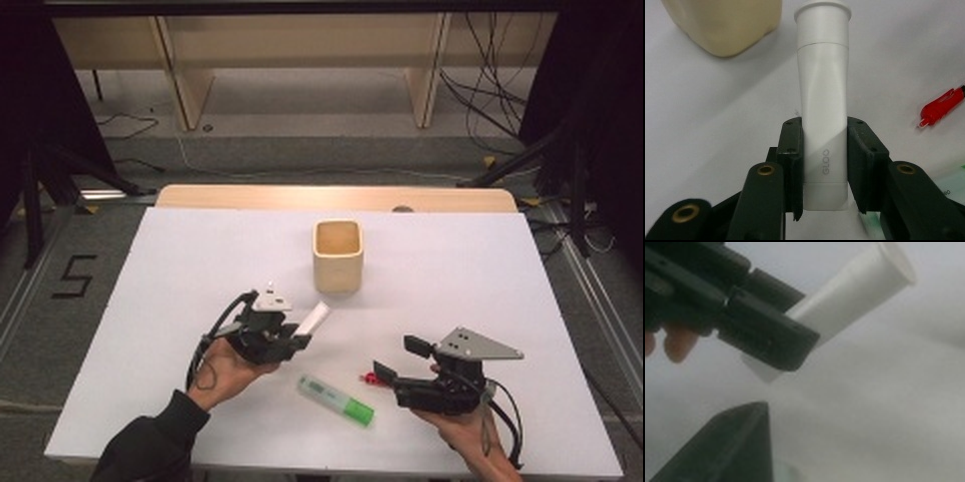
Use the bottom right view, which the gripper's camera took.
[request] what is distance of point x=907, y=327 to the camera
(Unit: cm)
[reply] 31.1 cm
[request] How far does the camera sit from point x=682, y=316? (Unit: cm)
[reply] 19.8 cm
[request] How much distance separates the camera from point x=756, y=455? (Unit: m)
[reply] 0.088 m
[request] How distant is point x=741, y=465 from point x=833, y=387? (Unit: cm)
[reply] 20.8 cm
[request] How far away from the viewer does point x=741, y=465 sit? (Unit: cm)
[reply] 8.1 cm
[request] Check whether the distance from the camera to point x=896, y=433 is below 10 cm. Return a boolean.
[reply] false
